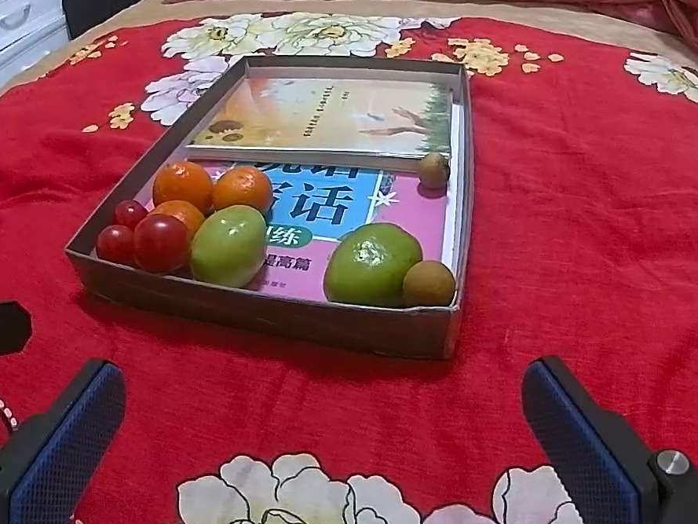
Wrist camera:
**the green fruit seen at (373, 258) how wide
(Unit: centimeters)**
3.7 cm

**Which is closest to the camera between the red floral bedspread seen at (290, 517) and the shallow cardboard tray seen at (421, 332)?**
the red floral bedspread

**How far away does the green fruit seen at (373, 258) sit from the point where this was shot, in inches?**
9.0 in

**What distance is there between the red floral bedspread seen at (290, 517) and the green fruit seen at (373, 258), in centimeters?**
12.4 cm

